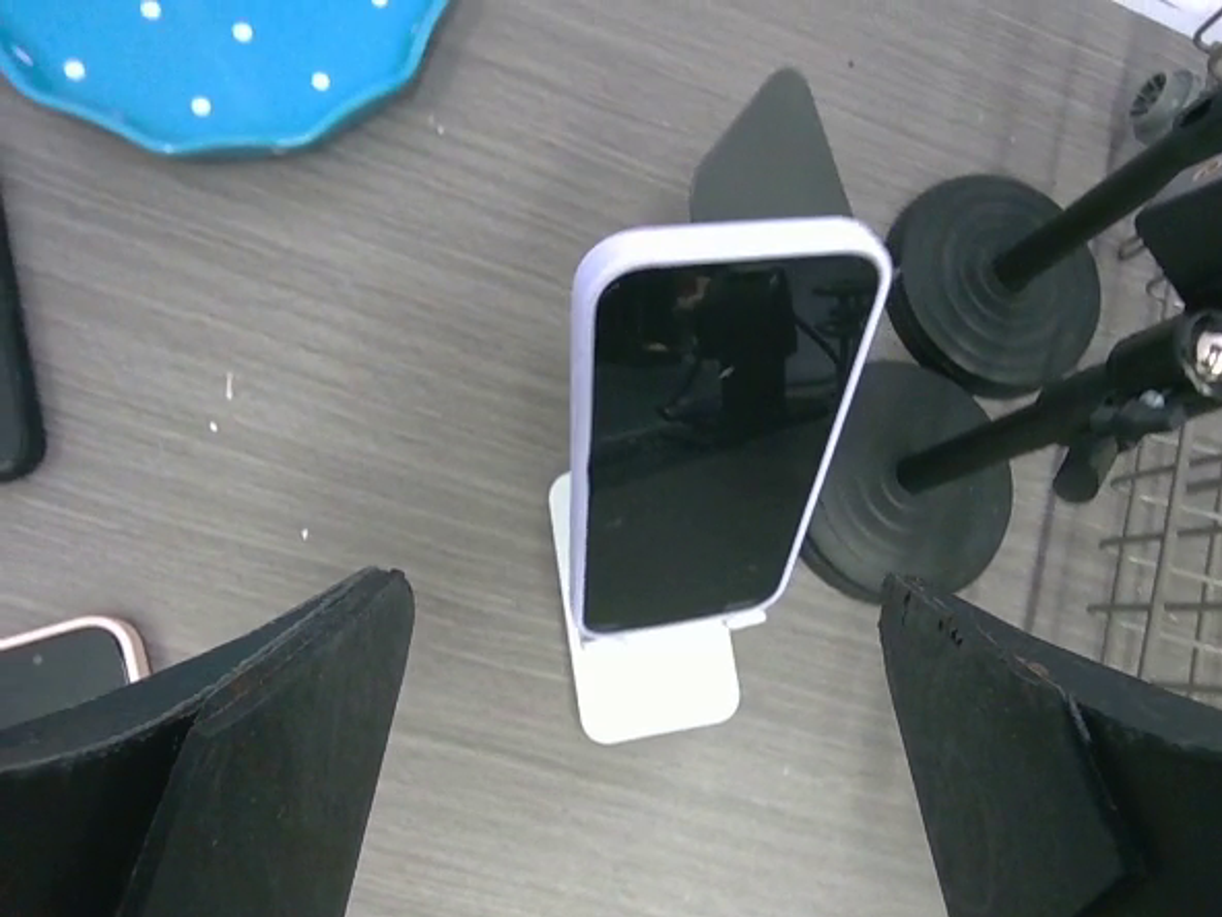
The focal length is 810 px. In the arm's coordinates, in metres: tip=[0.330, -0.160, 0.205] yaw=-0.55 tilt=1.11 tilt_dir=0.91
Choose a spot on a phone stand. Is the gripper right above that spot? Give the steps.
Phone stand: at (649, 682)
Going straight down, the gripper lands at: (546, 642)
Gap right in the image ≈ 0.040 m
Gap up in the image ≈ -0.015 m
Image right, in the arm's axes = (cos(yaw), sin(yaw)) = (cos(-0.55), sin(-0.55)) = (0.853, -0.523)
Image up, in the arm's axes = (-sin(yaw), cos(yaw)) = (0.523, 0.853)
Move = gap right × image right + gap up × image up = 0.040 × (0.853, -0.523) + (-0.015) × (0.523, 0.853) = (0.026, -0.034) m
Target = tip + move = (0.330, -0.160) + (0.026, -0.034) = (0.356, -0.194) m
Distance to move = √(0.026² + (-0.034)²) = 0.043 m
Lined up (within 0.02 m)? 0.043 ≥ 0.02, so no
